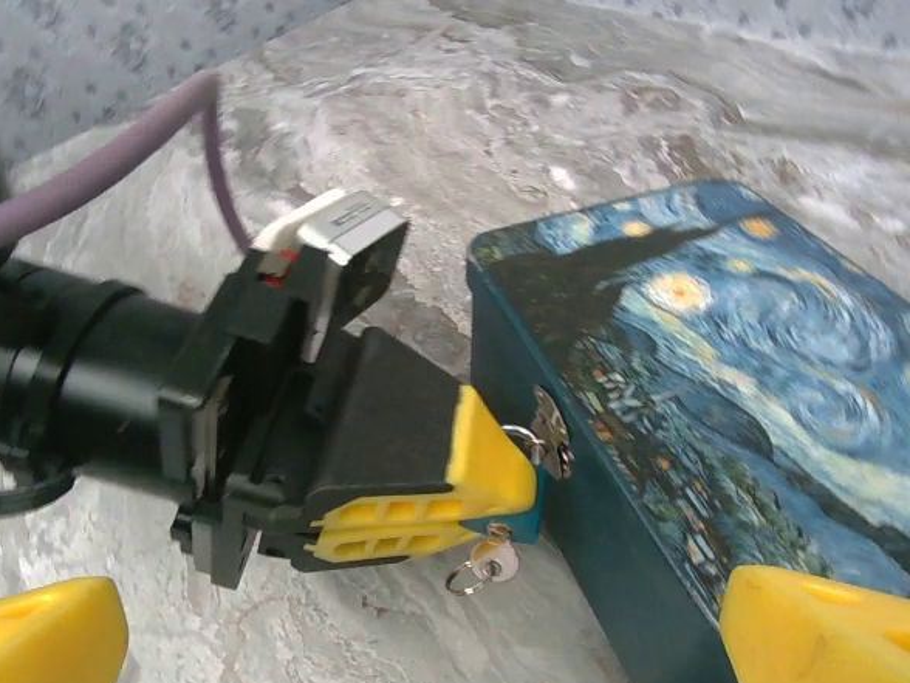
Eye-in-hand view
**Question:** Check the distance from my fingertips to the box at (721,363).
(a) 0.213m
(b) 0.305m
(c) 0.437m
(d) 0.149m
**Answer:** (d) 0.149m

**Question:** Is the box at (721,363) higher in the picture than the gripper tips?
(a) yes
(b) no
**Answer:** (a) yes

